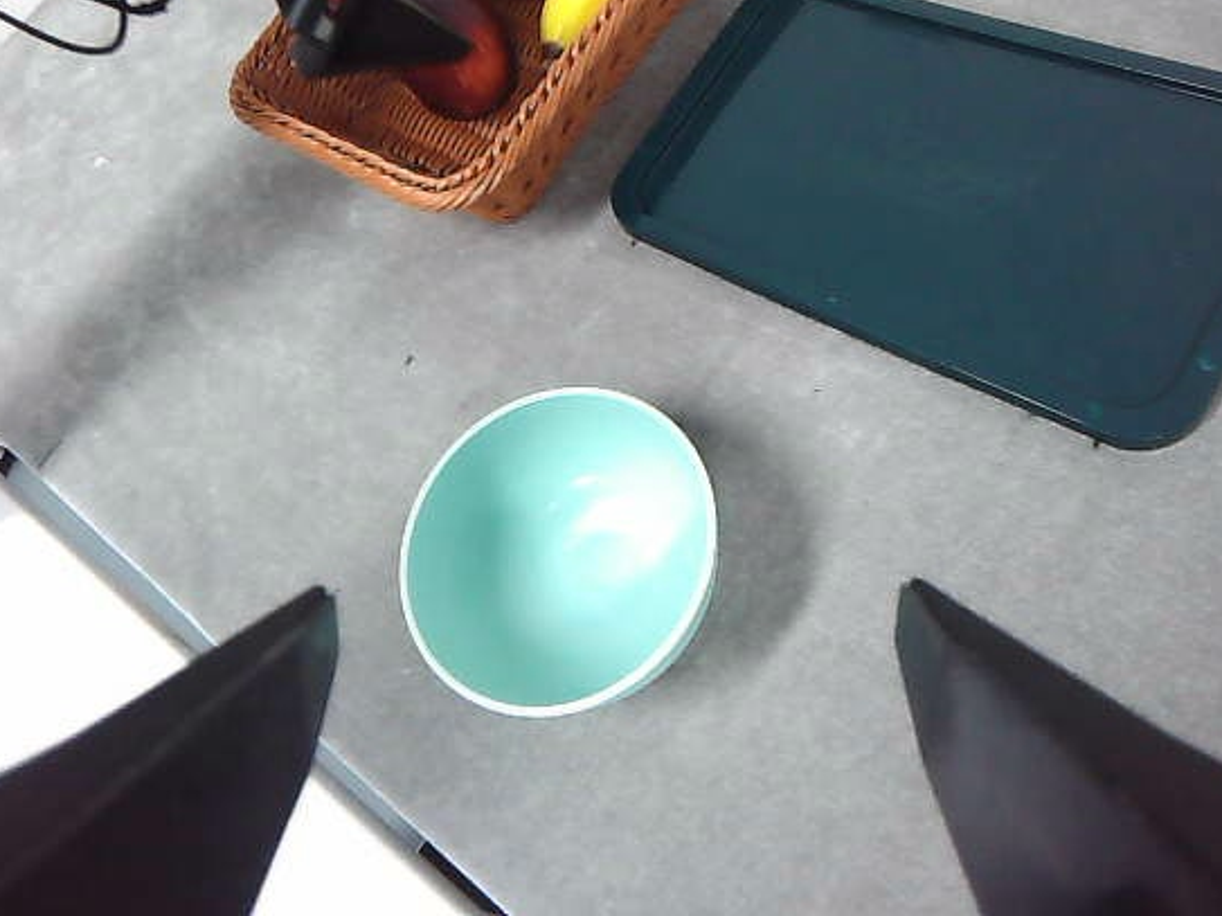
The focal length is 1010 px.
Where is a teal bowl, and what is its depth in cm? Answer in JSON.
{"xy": [556, 566], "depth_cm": 40.8}
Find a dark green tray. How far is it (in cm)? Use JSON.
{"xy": [1061, 219], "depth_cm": 40.2}
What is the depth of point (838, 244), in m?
0.430
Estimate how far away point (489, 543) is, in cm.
40.2
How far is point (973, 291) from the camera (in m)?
0.400
